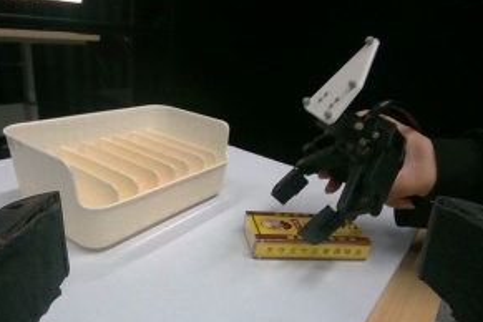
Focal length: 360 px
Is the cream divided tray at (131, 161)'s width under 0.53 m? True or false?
true
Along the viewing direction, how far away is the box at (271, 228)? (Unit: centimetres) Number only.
36.9
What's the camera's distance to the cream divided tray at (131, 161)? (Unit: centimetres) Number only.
38.7
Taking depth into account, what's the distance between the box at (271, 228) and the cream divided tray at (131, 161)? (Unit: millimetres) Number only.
163
